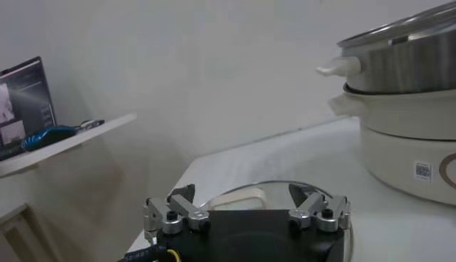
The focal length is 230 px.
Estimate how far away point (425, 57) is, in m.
0.233
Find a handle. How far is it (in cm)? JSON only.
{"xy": [343, 66], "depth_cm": 31.5}
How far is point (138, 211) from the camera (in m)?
0.910
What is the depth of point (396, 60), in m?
0.256
